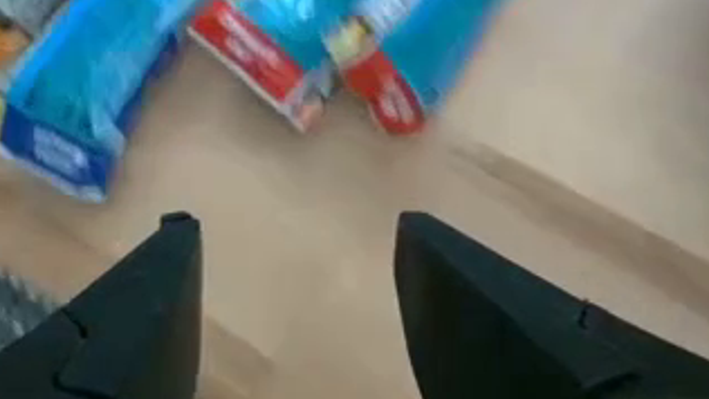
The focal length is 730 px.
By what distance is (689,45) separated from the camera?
0.680ft

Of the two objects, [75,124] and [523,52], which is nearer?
[75,124]

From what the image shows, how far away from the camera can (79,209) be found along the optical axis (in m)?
0.18

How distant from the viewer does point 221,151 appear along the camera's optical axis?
0.613 ft

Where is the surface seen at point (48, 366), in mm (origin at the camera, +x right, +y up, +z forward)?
(-26, -14, 61)

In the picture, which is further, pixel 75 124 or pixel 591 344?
pixel 75 124

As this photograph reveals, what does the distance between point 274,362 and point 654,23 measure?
5.38 inches

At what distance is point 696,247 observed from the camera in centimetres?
18.8

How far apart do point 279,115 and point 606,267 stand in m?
0.09

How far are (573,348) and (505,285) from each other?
1.4 cm

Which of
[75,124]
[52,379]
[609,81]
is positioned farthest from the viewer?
[609,81]

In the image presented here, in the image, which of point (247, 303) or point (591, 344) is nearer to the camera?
point (591, 344)

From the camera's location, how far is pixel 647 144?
196mm

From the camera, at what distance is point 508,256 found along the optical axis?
18.4 cm

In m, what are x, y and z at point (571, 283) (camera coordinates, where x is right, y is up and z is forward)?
(0.050, -0.019, 0.183)

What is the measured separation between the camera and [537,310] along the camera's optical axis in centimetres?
8.0

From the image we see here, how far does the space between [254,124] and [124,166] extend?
0.117ft

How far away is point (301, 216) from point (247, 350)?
0.04 metres

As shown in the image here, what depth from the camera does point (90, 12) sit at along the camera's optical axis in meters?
0.18

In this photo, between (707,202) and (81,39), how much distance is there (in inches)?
6.27

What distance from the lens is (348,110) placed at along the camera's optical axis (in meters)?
0.19

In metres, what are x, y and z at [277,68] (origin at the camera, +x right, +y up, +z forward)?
(-0.020, 0.033, 0.183)

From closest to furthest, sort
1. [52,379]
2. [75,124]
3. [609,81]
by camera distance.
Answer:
[52,379], [75,124], [609,81]
